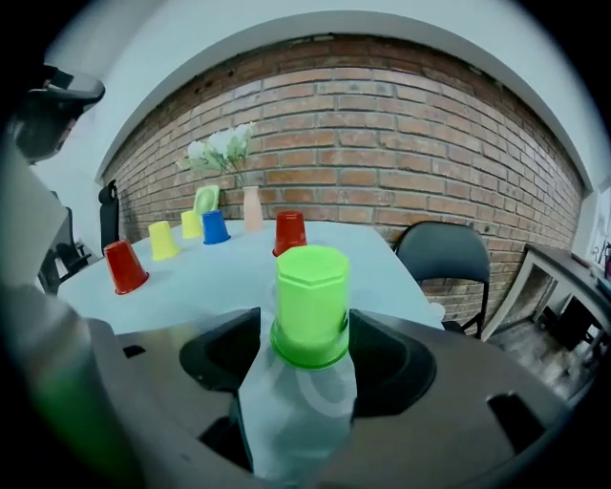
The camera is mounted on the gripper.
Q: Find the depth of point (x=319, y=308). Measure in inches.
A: Roughly 3.2 in.
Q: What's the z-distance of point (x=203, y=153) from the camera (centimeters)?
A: Roughly 28.2 cm from the viewpoint.
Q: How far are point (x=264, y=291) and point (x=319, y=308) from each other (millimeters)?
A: Roughly 117 mm.
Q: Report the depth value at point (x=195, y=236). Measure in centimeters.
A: Depth: 37.8 cm.
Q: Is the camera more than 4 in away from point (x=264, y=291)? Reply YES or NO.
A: YES
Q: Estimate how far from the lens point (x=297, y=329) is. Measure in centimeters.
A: It's about 8.5 cm away.
